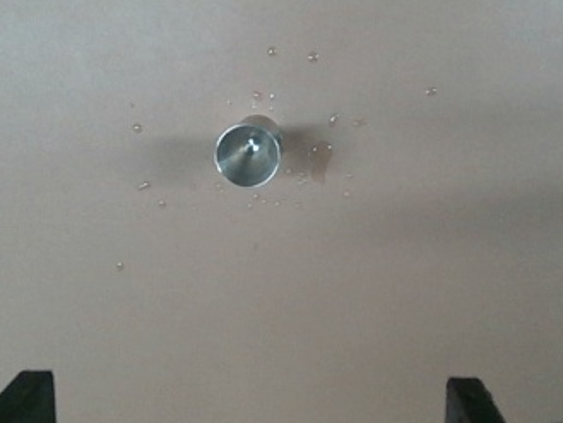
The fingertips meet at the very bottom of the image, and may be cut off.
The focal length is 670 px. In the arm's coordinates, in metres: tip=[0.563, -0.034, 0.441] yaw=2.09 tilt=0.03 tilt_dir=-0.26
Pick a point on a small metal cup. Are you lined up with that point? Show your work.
Small metal cup: at (250, 144)
Going straight down, the gripper lands at: (291, 175)
Error right in the image ≈ -0.028 m
Error up in the image ≈ 0.037 m
Image right, in the arm's axes = (cos(yaw), sin(yaw)) = (cos(2.09), sin(2.09)) = (-0.496, 0.868)
Image up, in the arm's axes = (-sin(yaw), cos(yaw)) = (-0.868, -0.496)
Move = error right × image right + error up × image up = -0.028 × (-0.496, 0.868) + 0.037 × (-0.868, -0.496) = (-0.018, -0.043) m
New position = tip + move = (0.563, -0.034) + (-0.018, -0.043) = (0.545, -0.077) m
Length of the move = √((-0.018)² + (-0.043)²) = 0.047 m
Lined up (within 0.02 m)? 0.047 ≥ 0.02, so no
